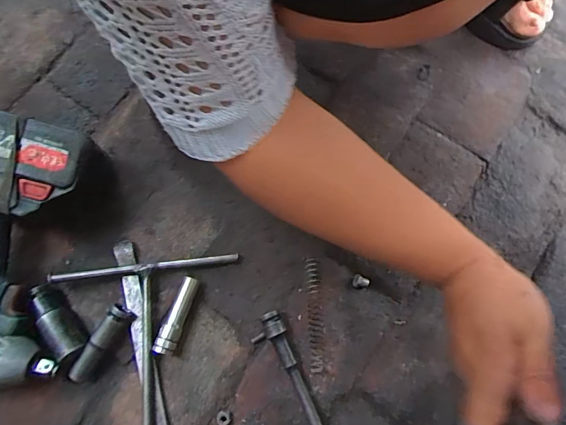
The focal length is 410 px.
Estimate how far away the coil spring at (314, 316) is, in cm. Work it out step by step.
Opposite edges: (312, 257), (318, 374)
True size: about 12.2 cm
Size in pixels = sqrt((318 - 312)^2 + (374 - 257)^2) = 117 px
Depth = focal length * true size / size in pixels = 410 * 12.2 / 117 = 42.8 cm
